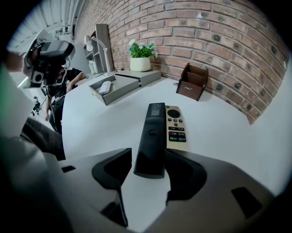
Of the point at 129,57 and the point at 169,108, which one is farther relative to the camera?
the point at 129,57

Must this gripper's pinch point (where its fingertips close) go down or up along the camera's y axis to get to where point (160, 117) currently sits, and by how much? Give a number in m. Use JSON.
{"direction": "up", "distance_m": 0.050}

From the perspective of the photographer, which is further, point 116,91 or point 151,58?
point 151,58

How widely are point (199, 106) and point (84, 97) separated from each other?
54.3 centimetres

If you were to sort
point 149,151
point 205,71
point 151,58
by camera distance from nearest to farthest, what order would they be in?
1. point 149,151
2. point 205,71
3. point 151,58

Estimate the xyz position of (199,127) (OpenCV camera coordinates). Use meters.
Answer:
(0.144, 0.032, 0.166)

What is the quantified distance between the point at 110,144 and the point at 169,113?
160mm

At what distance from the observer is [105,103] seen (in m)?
0.228

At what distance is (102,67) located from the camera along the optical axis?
609mm

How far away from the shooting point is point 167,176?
0.099m

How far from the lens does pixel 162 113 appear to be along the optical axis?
0.534 feet

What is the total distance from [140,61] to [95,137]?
1.343ft

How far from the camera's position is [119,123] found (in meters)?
0.178

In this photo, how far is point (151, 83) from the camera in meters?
0.350

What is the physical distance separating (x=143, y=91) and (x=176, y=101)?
146 mm

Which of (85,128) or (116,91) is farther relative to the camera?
(116,91)

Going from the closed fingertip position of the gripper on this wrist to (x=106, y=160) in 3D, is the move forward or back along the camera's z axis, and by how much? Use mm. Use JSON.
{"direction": "back", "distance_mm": 52}

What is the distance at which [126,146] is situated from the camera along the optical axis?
0.137 m

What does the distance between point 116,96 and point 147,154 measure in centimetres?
23.5

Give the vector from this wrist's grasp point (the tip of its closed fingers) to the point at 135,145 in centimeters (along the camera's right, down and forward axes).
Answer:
(-1.9, 1.1, 3.3)

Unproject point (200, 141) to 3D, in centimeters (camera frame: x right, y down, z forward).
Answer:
(13.0, 6.2, 13.8)

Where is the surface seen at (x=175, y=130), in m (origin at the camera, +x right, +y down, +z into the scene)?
(0.058, 0.030, 0.138)

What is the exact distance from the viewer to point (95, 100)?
0.265 meters

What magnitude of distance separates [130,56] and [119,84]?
0.374 meters

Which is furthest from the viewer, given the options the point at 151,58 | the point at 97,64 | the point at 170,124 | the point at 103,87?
the point at 97,64

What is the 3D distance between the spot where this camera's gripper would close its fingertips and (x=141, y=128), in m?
0.066

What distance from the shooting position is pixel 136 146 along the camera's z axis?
0.454ft
